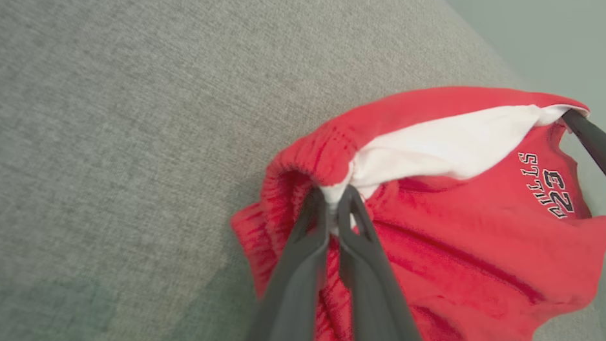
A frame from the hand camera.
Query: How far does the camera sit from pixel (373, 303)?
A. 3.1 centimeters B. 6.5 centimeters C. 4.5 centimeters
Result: B
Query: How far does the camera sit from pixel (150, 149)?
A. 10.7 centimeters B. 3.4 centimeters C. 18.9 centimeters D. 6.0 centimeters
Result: A
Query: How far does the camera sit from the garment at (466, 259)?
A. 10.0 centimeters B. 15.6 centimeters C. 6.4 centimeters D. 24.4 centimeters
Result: B
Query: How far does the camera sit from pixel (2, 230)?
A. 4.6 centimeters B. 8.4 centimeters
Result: B
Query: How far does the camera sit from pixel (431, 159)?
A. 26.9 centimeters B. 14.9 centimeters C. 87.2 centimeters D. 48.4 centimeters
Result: B
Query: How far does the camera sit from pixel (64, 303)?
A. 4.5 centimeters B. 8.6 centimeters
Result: B
